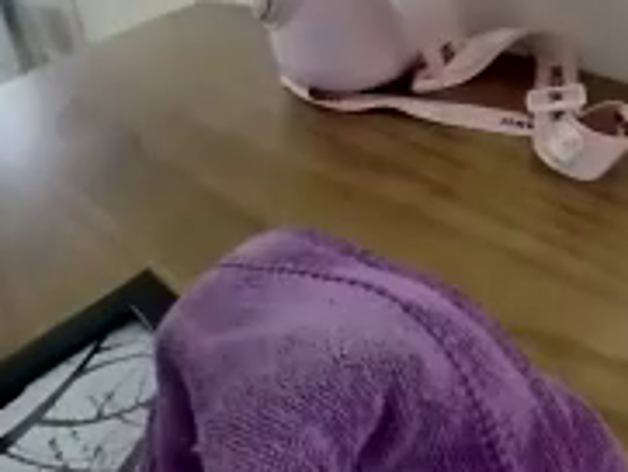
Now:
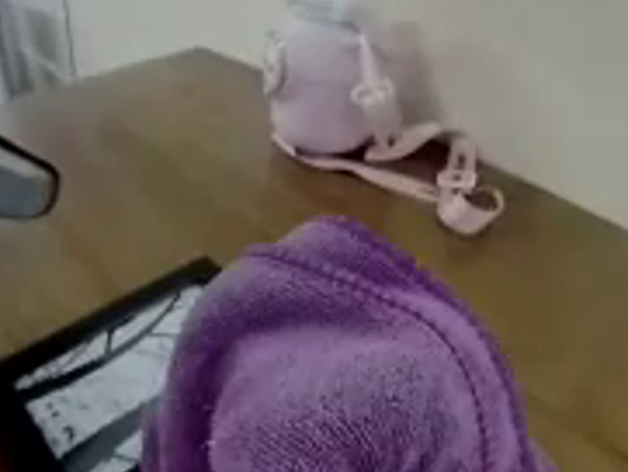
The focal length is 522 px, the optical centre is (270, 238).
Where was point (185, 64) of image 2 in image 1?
[184, 21]
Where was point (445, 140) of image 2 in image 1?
[528, 49]
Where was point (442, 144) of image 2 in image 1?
[523, 55]
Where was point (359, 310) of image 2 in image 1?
moved
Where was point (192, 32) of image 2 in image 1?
out of view
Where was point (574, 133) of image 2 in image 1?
out of view
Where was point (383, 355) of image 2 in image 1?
moved
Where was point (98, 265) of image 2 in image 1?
[12, 296]
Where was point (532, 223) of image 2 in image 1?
out of view
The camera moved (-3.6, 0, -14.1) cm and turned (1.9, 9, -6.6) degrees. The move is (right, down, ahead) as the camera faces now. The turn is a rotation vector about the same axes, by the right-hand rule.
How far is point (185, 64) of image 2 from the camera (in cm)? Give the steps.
In image 1: (184, 21)
Lens distortion: too large to triangulate
Depth ≈ 66.5 cm
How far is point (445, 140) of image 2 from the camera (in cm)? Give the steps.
In image 1: (528, 49)
Lens distortion: too large to triangulate
Depth ≈ 48.8 cm
